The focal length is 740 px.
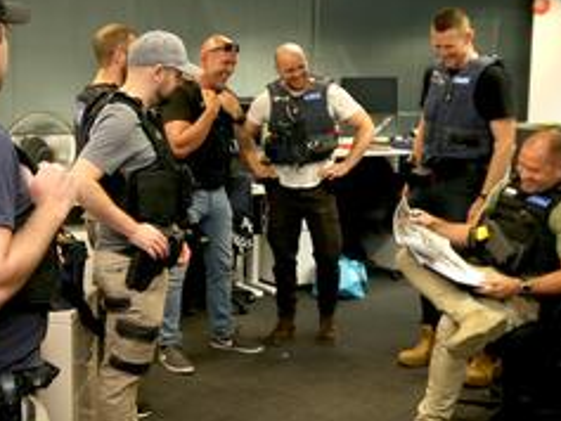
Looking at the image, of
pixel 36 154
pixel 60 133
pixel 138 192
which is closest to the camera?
pixel 138 192

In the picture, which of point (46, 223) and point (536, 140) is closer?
point (46, 223)

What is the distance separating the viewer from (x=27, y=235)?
1.33 meters

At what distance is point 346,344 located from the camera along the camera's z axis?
13.0ft

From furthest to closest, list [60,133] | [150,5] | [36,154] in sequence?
[150,5] → [60,133] → [36,154]

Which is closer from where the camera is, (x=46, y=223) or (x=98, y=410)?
(x=46, y=223)

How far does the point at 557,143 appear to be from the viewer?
269 centimetres

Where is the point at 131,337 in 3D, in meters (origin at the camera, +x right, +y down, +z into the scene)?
(-0.47, 0.39, 2.33)

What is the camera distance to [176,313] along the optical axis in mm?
3568

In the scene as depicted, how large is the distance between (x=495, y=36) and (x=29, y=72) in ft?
17.7

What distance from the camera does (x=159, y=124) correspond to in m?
2.47

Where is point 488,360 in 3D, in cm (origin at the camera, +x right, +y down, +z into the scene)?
(93, 67, 358)

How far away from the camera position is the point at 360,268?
4.95 metres

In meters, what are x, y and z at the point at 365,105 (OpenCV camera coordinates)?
(0.73, -0.94, 6.57)

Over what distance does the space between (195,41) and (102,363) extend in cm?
417

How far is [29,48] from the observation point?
5283mm

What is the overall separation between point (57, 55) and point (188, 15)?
1.23 meters

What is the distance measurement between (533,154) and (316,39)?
4.57 m

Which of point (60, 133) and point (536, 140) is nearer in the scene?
point (536, 140)

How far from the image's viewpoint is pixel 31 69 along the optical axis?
5.35 meters

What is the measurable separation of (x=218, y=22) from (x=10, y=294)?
17.4 ft

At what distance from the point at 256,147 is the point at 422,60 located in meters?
4.47

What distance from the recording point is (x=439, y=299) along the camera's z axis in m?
2.82
